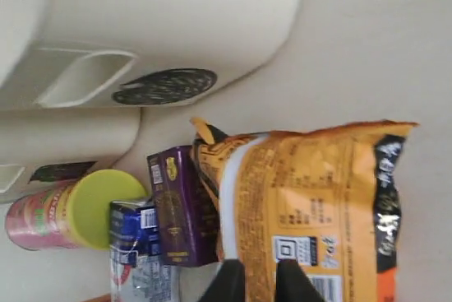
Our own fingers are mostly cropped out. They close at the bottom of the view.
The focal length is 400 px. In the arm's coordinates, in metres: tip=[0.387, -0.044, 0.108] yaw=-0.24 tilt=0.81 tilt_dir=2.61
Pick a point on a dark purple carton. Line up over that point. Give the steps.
Dark purple carton: pixel (186, 213)
Going straight down, the gripper lands at: (418, 225)
Offset right in the picture ≈ -0.152 m
Offset up in the picture ≈ -0.017 m, ignoring height (the point only appears above the landing spot because of the viewpoint)
Picture right, in the arm's axes = (cos(yaw), sin(yaw)) = (cos(-0.24), sin(-0.24)) = (0.971, -0.238)
Picture up, in the arm's axes = (-sin(yaw), cos(yaw)) = (0.238, 0.971)
Move = offset right * picture right + offset up * picture up = -0.152 * (0.971, -0.238) + (-0.017) * (0.238, 0.971) = (-0.152, 0.020) m
Goal = tip + move = (0.387, -0.044) + (-0.152, 0.020) = (0.235, -0.024) m
Distance to move = sqrt((-0.152)^2 + 0.020^2) = 0.153 m
Lined up before moving (within 0.02 m)? 0.153 >= 0.02, so no
